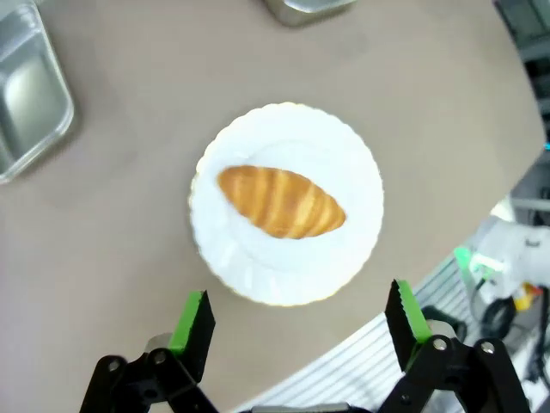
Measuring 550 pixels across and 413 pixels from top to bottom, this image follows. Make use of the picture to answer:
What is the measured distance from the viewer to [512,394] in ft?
0.199

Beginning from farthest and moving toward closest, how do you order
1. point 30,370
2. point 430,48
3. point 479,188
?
point 479,188 > point 430,48 > point 30,370

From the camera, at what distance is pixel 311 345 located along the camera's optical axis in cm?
37.8

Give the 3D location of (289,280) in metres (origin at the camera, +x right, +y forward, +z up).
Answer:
(0.016, 0.347, -0.078)

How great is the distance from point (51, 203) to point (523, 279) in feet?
2.644

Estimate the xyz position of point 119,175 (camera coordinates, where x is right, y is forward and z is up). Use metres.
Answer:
(-0.164, 0.301, 0.038)

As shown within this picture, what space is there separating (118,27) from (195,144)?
0.175m

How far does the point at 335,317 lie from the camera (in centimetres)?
38.2

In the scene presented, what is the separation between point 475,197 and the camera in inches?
17.06

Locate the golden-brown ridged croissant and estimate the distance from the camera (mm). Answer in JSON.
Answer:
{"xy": [281, 202], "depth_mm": 306}

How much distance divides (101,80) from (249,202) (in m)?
0.215

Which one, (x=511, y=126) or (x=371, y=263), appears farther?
(x=511, y=126)

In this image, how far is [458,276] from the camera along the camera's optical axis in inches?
24.07

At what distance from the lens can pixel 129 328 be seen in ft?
1.035

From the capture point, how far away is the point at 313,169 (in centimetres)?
34.6

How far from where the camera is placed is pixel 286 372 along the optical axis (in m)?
0.373

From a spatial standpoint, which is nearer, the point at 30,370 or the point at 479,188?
the point at 30,370

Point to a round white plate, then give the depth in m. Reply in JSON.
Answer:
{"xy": [344, 249], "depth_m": 0.362}

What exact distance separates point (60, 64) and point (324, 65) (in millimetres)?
317
